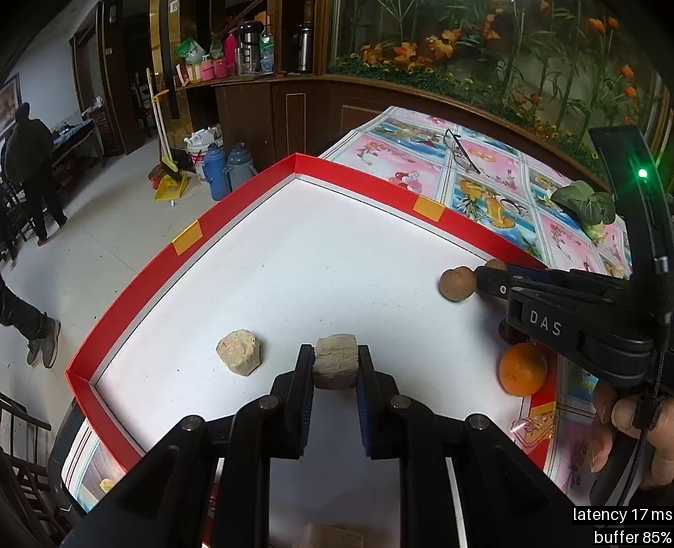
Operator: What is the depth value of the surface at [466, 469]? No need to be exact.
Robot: 0.05 m
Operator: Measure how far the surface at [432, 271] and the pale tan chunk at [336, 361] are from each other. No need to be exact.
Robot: 0.11 m
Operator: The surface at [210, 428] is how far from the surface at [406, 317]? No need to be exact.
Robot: 0.12 m
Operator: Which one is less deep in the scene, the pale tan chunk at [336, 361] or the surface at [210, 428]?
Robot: the surface at [210, 428]
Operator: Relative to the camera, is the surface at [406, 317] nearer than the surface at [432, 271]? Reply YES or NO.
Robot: YES
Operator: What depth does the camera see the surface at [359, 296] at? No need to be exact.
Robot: 0.16 m
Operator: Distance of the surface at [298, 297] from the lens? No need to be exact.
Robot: 0.16 m
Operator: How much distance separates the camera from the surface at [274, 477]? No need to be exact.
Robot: 0.10 m
